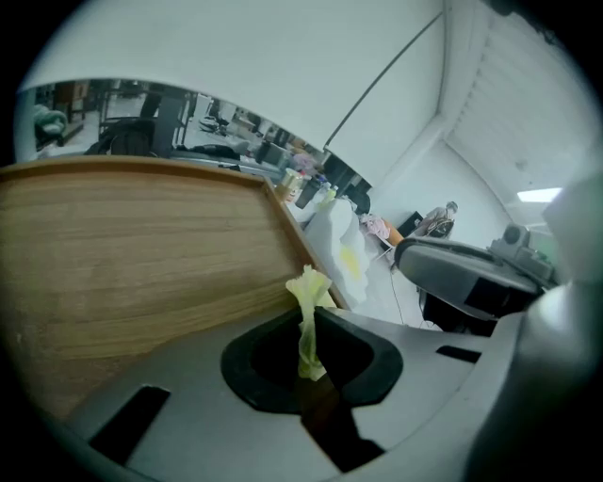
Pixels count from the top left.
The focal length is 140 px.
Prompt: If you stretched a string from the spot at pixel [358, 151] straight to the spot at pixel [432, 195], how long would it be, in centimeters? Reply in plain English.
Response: The spot at pixel [358, 151] and the spot at pixel [432, 195] sit about 230.7 cm from each other.

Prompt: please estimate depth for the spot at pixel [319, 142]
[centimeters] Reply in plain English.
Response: The spot at pixel [319, 142] lies at roughly 77.0 cm from the camera.

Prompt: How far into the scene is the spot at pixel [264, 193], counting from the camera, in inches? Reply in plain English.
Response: The spot at pixel [264, 193] appears at a camera distance of 7.6 in.

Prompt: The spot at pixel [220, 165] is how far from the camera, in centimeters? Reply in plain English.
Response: Measured from the camera, the spot at pixel [220, 165] is 61.3 cm away.

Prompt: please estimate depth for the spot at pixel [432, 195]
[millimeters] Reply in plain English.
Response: The estimated depth of the spot at pixel [432, 195] from the camera is 2175 mm.

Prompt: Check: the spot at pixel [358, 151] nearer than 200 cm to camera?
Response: Yes

